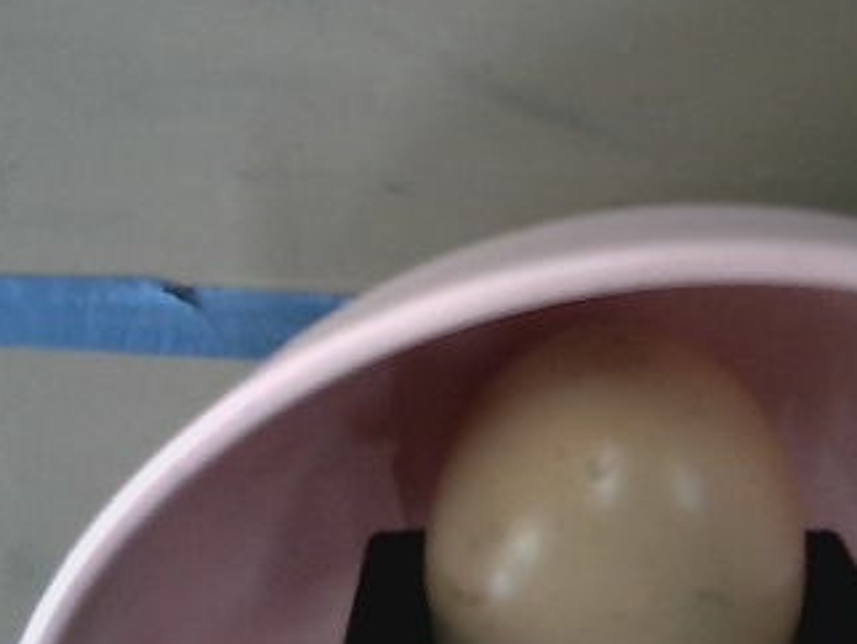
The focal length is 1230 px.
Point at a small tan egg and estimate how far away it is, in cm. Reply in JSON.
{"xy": [613, 544], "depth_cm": 12.1}
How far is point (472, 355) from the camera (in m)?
0.14
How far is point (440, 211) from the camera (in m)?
0.15
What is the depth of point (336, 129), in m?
0.15
